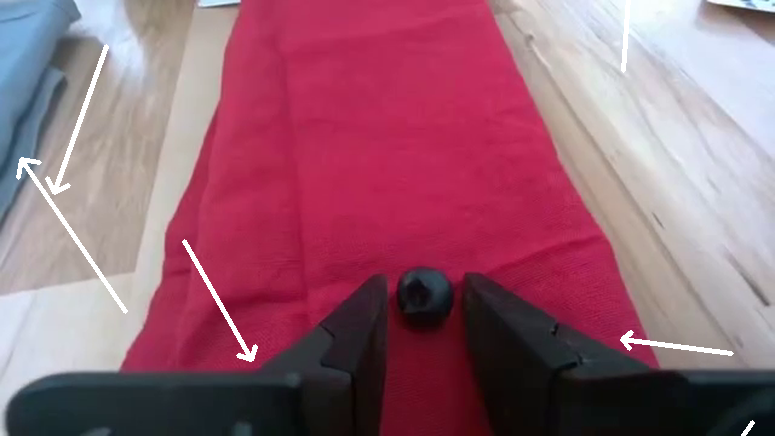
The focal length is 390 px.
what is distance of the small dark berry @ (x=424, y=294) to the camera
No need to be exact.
4 in, roughly.

